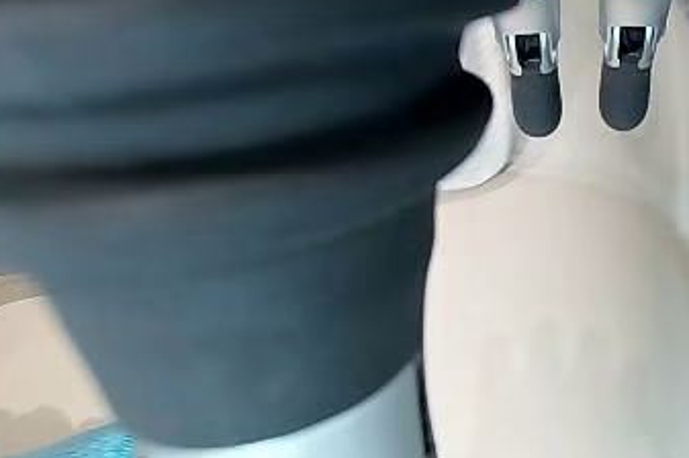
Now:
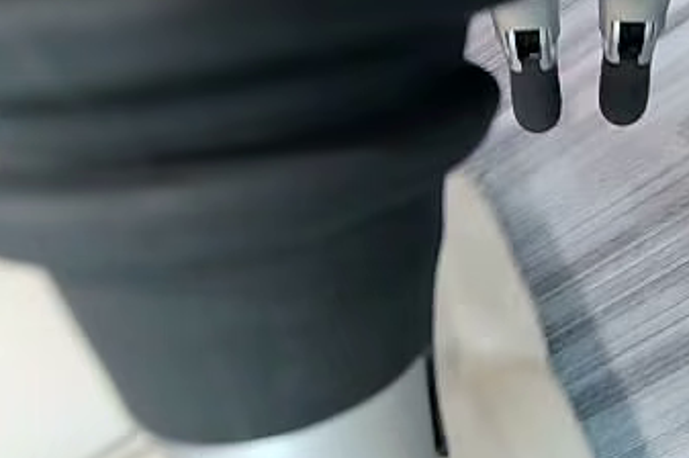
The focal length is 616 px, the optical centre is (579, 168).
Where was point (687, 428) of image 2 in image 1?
out of view
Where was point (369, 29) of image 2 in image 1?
on the gripper
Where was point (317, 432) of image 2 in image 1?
on the gripper
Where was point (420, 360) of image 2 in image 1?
on the gripper
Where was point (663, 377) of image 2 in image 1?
out of view
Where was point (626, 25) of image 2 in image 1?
on the gripper
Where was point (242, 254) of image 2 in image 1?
on the gripper
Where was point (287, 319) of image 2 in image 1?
on the gripper
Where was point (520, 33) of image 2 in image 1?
on the gripper
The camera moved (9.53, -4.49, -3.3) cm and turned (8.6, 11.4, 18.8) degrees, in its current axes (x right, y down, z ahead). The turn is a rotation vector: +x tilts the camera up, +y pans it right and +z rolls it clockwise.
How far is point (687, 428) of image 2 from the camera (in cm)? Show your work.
In image 1: out of view, so can't triangulate
Depth ~ 60.1 cm
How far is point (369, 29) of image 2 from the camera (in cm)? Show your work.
In image 1: it moves with the camera, so can't triangulate
Depth ~ 5.0 cm
